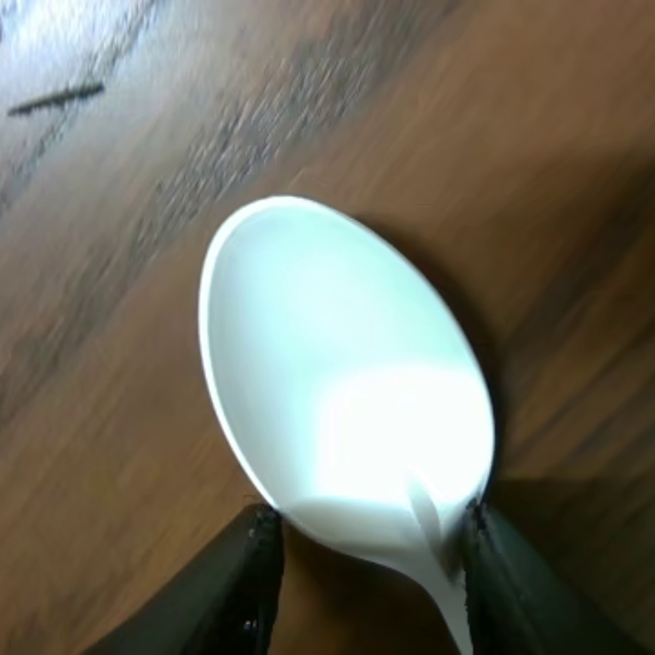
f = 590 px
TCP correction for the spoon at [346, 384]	0.2 cm left, then 2.2 cm up.
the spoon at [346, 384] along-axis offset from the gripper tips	1.1 cm.
